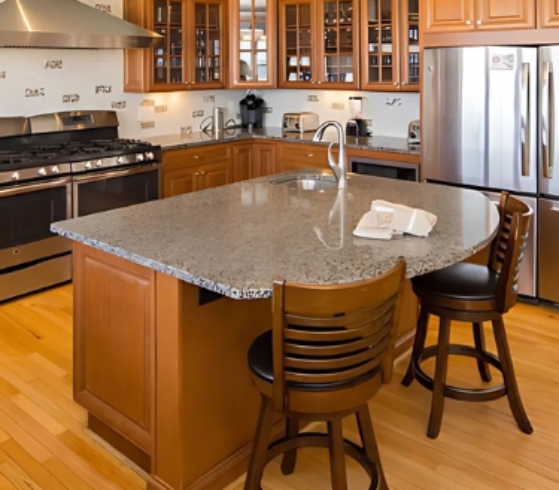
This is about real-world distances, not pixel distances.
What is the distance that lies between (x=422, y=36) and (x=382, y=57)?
1071 mm

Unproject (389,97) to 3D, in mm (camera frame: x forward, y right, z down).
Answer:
(5911, 1009, -1357)

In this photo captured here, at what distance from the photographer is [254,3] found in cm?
609

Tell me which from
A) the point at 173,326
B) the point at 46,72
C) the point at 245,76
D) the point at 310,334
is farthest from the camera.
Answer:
the point at 245,76

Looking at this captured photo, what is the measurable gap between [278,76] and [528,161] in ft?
9.57

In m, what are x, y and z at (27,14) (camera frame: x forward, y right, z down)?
(4.25, -1.73, -1.58)

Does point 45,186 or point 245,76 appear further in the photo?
point 245,76

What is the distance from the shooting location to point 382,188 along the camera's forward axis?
3400mm

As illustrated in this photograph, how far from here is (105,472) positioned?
2541mm

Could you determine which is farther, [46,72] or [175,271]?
[46,72]

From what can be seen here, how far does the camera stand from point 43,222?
4403 mm

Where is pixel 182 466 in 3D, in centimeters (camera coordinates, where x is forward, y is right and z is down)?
(226, -33, 75)

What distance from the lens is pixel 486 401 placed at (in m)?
3.00

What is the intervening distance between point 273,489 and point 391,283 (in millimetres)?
1050

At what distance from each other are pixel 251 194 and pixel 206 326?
111cm

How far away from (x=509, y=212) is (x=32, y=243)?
3.11m

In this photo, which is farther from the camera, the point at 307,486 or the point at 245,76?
the point at 245,76

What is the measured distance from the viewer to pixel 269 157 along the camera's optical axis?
6.05m

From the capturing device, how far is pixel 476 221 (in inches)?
107

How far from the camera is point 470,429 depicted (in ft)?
9.60

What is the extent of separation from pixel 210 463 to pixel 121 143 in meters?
3.49

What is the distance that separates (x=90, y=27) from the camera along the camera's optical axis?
14.8 feet

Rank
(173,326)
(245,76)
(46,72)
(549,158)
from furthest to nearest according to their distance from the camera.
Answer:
(245,76), (46,72), (549,158), (173,326)
